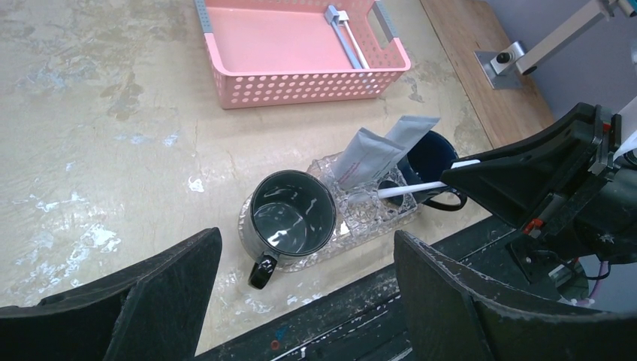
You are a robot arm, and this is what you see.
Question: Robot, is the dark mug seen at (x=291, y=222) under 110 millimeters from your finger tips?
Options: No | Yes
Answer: No

